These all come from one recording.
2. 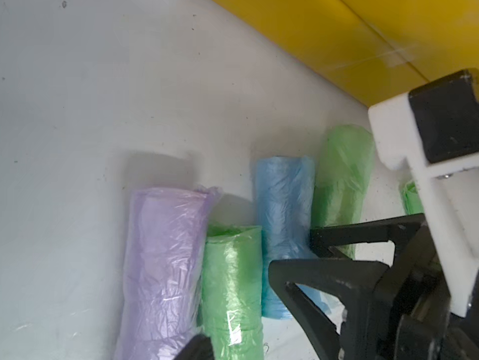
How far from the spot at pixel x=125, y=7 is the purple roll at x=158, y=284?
137mm
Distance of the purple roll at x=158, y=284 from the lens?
183mm
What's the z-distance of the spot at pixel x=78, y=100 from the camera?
188mm
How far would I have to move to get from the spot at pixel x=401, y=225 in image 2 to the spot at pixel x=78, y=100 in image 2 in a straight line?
184mm
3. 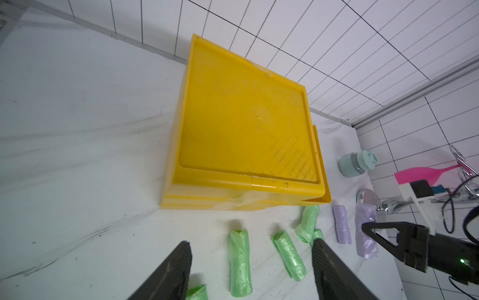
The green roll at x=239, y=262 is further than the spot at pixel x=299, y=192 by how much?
113mm
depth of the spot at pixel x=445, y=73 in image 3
598mm
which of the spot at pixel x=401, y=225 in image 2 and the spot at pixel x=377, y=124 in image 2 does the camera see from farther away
The spot at pixel x=401, y=225 in image 2
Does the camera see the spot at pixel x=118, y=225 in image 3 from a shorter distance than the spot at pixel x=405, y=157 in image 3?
Yes
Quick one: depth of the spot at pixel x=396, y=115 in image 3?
729mm
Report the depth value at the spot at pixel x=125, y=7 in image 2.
194mm
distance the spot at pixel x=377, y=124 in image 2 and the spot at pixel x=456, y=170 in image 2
36mm
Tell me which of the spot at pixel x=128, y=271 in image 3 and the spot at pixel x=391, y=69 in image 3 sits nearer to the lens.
The spot at pixel x=128, y=271 in image 3
